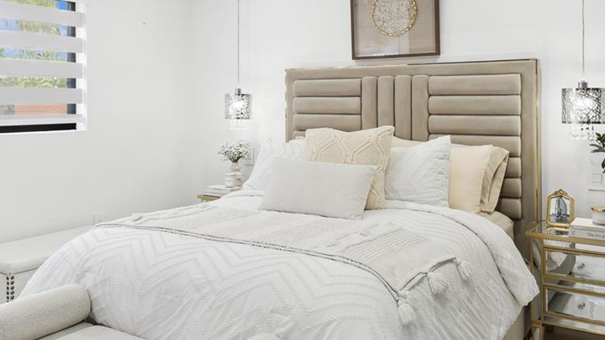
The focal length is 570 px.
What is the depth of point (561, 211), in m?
3.091
